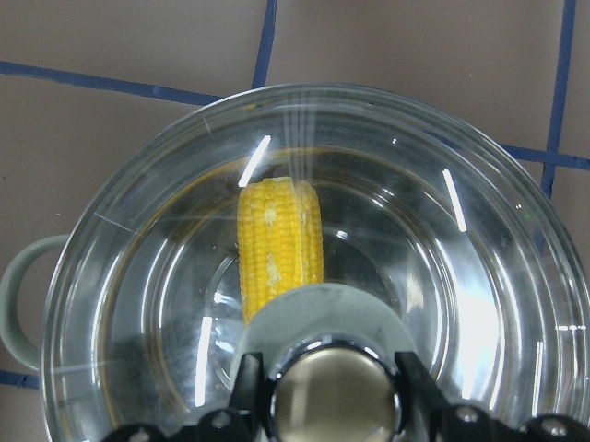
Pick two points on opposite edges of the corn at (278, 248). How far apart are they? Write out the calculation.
True size ≈ 4.9 cm
Edge pixels: (238, 251), (322, 246)
Apparent size = sqrt((322 - 238)^2 + (251 - 246)^2) = 84 px
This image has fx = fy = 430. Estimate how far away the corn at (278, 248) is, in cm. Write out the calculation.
Distance = focal length * true size / apparent size = 430 * 4.9 / 84 = 25.1 cm
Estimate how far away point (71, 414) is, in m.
0.191
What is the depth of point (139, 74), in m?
0.333
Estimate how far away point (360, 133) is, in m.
0.209
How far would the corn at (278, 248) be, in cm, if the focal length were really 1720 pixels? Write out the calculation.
Distance = focal length * true size / apparent size = 1720 * 4.9 / 84 = 100.3 cm
